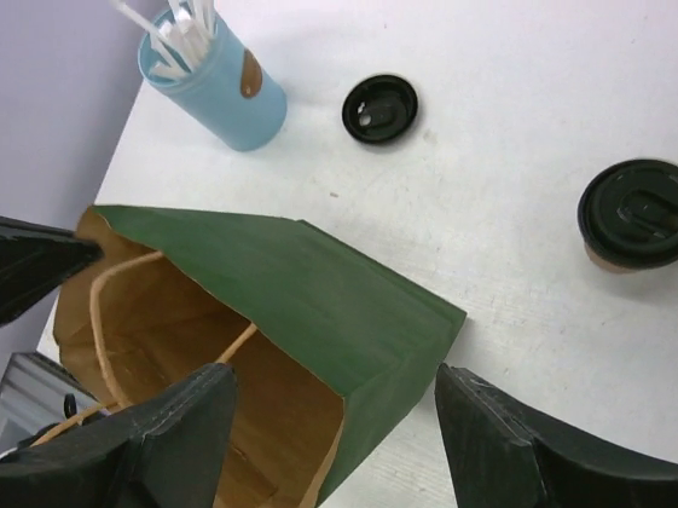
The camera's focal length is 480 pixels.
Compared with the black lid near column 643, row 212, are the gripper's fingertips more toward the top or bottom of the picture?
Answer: Bottom.
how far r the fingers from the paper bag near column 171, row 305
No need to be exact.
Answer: Roughly 10 in.
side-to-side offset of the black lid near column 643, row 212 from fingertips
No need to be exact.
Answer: Right: 9 in.
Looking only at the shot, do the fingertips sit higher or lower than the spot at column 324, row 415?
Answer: Higher.
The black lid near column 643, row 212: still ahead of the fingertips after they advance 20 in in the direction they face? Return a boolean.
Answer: False
